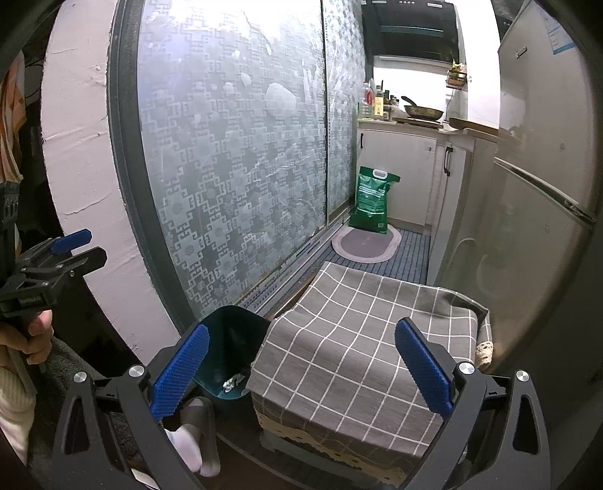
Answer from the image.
Prompt: the camera and the point at <276, 192> less than 1000 mm apart? Return a boolean.
Response: True

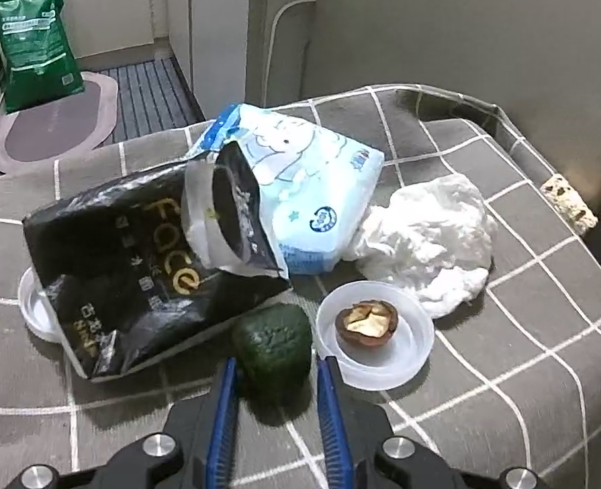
Prompt: the camera and the point at <204, 97> less than 620 mm apart? Return a boolean.
Response: False

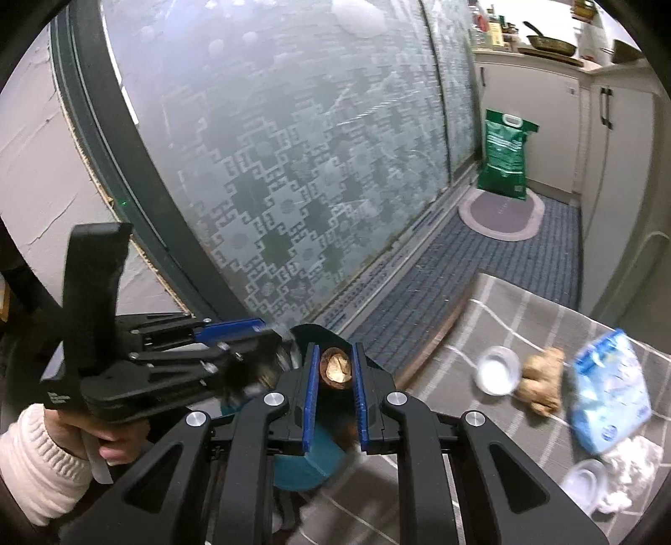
Prompt: the camera and the point at <324, 273> less than 400 mm apart? Return a boolean.
Response: False

